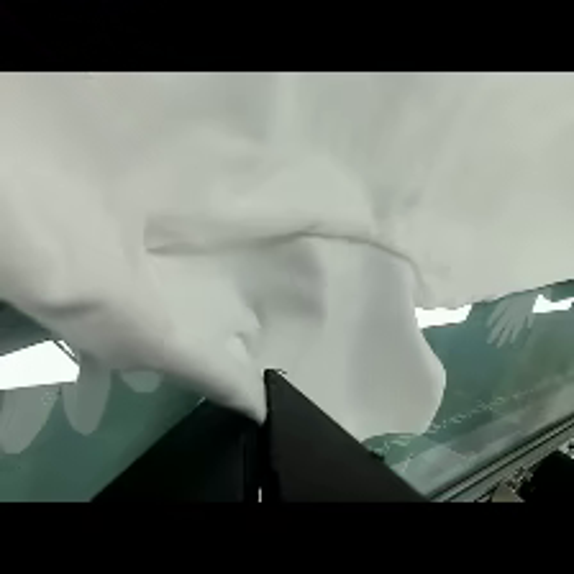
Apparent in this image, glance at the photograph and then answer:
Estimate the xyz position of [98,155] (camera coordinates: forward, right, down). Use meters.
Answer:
(0.141, -0.039, -0.033)

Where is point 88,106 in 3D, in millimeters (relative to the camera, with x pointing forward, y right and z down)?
(134, -39, -42)

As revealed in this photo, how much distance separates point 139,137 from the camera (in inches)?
5.78

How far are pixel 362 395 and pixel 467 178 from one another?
106mm

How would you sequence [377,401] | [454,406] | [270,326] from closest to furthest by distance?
1. [270,326]
2. [377,401]
3. [454,406]

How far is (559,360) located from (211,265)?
0.433 metres

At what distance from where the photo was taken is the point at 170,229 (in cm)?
16.3

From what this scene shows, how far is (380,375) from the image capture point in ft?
0.909

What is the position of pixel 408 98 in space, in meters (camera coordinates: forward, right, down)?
(0.213, 0.049, -0.069)

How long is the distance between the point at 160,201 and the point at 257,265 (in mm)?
47

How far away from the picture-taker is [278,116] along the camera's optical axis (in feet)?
0.575

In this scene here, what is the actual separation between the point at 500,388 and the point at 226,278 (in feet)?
1.031

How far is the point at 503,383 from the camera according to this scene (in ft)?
1.430

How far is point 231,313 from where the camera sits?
0.194 m

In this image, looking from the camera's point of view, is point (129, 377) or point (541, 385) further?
point (541, 385)

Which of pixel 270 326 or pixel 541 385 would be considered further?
pixel 541 385

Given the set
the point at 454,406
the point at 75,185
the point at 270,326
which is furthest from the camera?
the point at 454,406

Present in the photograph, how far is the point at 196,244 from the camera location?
17.3 cm

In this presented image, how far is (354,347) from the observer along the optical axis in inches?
10.14

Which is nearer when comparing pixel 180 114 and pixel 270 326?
pixel 180 114

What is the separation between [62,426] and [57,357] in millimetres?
23

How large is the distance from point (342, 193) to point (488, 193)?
0.356 ft

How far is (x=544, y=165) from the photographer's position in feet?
1.009
